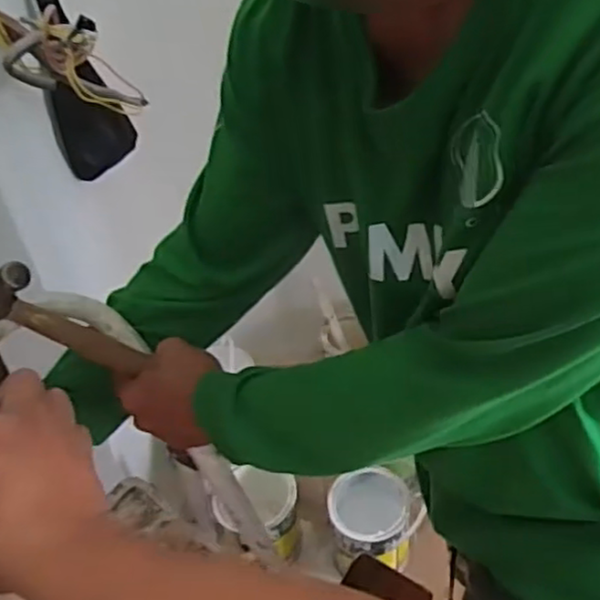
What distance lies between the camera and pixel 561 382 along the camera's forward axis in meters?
0.398

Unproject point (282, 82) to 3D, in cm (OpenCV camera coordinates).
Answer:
(-1.3, -16.7, 51.6)

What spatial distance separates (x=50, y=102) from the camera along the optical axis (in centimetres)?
102.9

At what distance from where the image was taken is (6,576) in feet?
1.280

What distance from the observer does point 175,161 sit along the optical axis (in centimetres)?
126.5

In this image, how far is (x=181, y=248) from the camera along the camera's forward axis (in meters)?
0.661

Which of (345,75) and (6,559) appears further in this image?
(345,75)

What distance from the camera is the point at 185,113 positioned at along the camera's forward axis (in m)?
1.253

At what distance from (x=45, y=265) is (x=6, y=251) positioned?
83 mm

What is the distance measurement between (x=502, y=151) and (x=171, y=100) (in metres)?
0.993

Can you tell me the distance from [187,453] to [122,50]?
719mm

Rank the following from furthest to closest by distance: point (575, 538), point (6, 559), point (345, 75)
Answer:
point (575, 538) → point (345, 75) → point (6, 559)

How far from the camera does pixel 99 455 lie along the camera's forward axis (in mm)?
1289

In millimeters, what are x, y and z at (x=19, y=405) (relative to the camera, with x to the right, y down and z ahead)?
(-169, 62, 444)

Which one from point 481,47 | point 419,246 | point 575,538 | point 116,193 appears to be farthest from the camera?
point 116,193

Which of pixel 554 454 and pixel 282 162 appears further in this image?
pixel 282 162

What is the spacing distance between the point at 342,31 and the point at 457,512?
0.440 meters

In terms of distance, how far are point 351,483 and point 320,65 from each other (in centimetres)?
114.6

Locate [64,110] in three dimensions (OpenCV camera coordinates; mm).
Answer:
(-355, -289, 1055)

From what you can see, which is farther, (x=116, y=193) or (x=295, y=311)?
(x=295, y=311)

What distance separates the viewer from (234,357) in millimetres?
1585

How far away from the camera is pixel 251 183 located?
0.598 m

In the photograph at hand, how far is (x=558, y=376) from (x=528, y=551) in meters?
0.263
